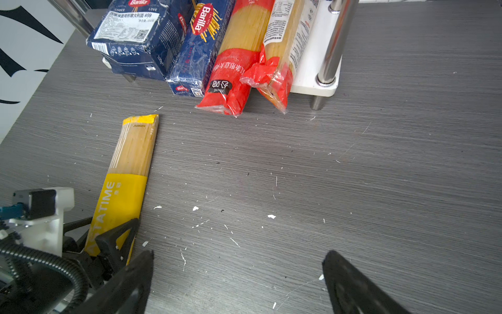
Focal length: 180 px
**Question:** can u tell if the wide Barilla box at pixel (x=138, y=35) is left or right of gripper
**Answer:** Left.

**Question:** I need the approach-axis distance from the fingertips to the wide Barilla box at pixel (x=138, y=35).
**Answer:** 29.6 centimeters.

